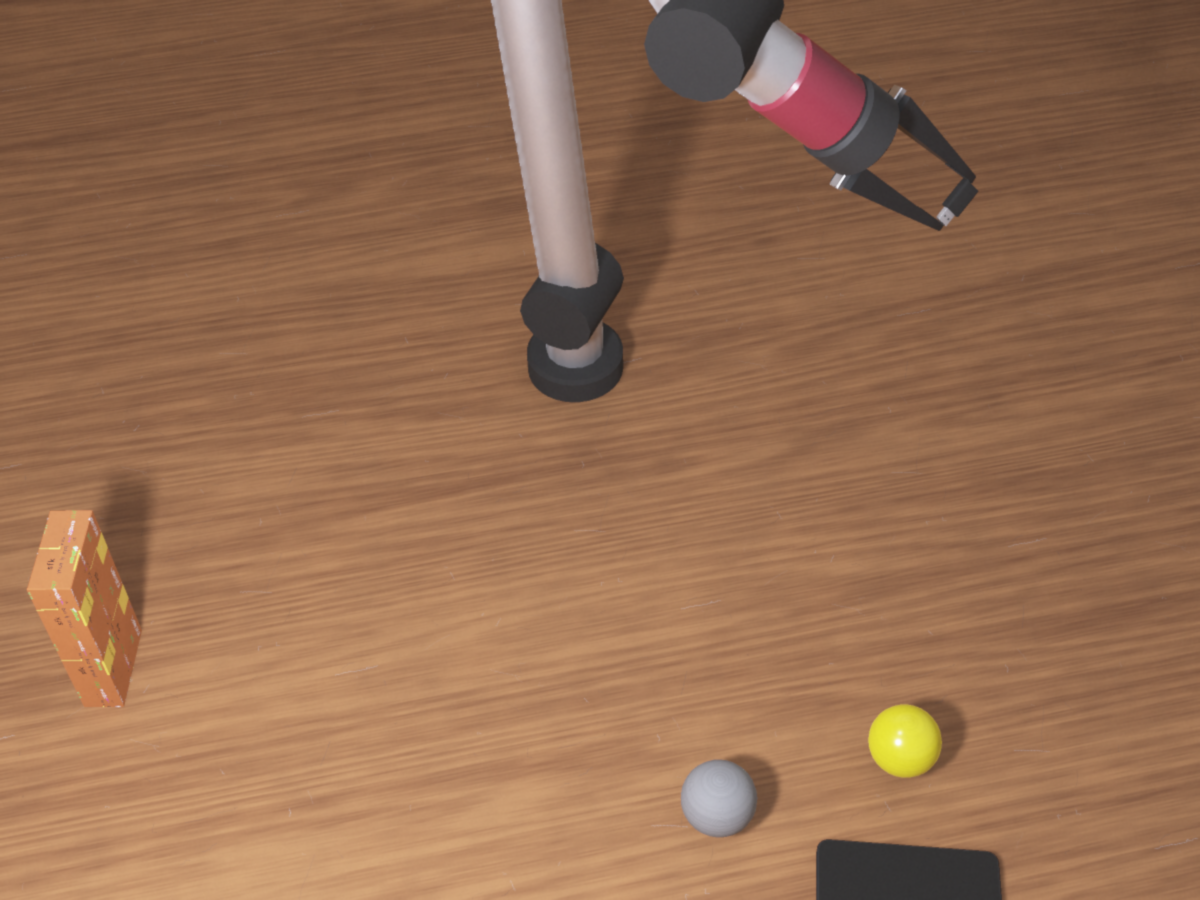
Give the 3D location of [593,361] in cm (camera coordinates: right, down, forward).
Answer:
(-0.7, -9.6, 174.9)

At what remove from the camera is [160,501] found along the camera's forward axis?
5.513 ft

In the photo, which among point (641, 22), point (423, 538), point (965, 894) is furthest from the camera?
point (641, 22)

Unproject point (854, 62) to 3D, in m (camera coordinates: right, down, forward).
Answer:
(0.340, -0.518, 2.154)

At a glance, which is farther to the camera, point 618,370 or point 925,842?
point 618,370

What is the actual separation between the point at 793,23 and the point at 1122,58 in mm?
441

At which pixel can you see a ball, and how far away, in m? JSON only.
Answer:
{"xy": [905, 741], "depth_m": 1.410}

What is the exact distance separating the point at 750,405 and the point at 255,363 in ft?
1.823

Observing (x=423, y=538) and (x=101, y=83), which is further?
(x=101, y=83)

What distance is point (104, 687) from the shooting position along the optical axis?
1.492m

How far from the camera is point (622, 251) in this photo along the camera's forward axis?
1.919m

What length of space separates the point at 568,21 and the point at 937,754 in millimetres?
1227

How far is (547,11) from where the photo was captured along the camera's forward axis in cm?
143.0

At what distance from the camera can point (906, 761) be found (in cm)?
141.2

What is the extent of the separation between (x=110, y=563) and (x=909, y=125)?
31.97 inches

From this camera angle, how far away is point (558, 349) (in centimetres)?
173.1

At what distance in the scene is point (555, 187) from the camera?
1.564 meters

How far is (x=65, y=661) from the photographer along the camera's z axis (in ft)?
4.787
